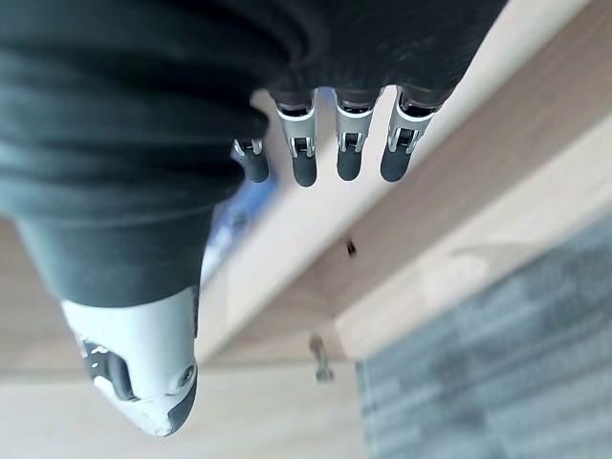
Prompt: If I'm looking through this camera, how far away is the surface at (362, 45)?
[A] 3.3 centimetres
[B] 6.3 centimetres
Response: B

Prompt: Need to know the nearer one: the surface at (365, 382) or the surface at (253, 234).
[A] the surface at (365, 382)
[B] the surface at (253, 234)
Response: B

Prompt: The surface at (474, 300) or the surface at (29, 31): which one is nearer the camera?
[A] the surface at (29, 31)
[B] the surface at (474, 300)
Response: A

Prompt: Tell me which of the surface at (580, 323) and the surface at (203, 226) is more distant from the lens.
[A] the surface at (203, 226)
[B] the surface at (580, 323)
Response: B

